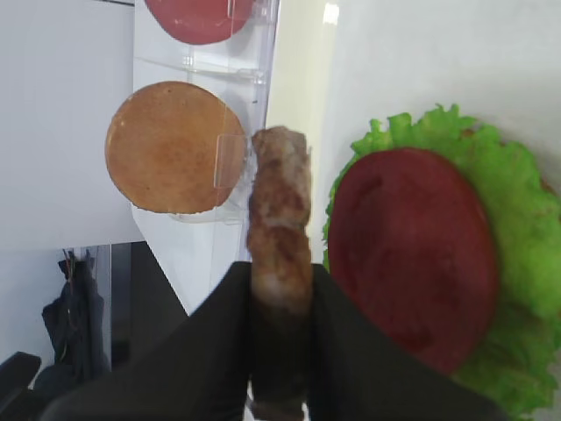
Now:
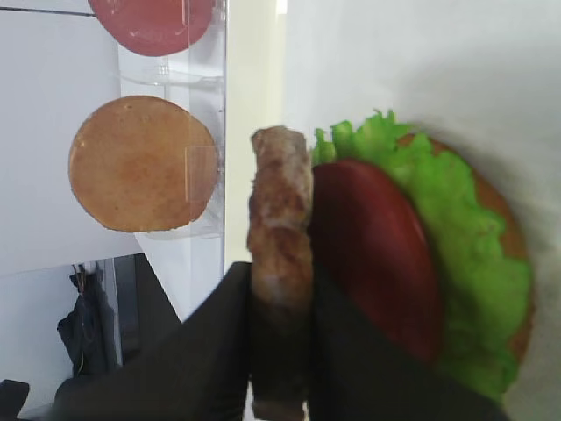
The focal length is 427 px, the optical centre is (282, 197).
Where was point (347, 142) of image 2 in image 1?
[405, 132]
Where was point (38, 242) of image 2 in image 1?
[39, 223]
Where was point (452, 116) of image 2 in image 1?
[506, 114]
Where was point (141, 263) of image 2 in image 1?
[140, 252]
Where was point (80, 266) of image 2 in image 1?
[70, 252]
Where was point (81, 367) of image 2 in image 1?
[64, 356]
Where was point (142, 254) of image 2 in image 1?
[143, 243]
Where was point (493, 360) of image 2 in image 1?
[545, 325]
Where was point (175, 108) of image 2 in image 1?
[211, 96]
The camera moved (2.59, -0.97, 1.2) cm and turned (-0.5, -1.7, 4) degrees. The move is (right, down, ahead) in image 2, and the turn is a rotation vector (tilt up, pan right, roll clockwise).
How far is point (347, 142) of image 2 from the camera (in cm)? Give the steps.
Match in image 1: (405, 132)
Lens distortion: small
With the camera's turn undone = (405, 132) rotated by (0.5, 1.7, -4) degrees = (414, 119)
Disparity in x = 414 - 347 = 67 px
Pixels from centre = 414 - 282 = 132 px
Depth = (focal length × move right - pixels from centre × move ahead) / disparity = (427 × 2.59 - 132 × 1.2) / 67 = (1105.93 - 158.4) / 67 = 947.53 / 67 = 14.1 cm
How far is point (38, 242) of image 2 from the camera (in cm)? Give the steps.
Match in image 1: (39, 223)
Lens distortion: small
With the camera's turn undone = (39, 223) rotated by (0.5, 1.7, -4) degrees = (58, 235)
Disparity in x = 58 - 38 = 20 px
Pixels from centre = 58 - 282 = -224 px
Depth = (focal length × move right - pixels from centre × move ahead) / disparity = (427 × 2.59 - (-224) × 1.2) / 20 = (1105.93 - (-268.8)) / 20 = 1374.73 / 20 = 68.7 cm
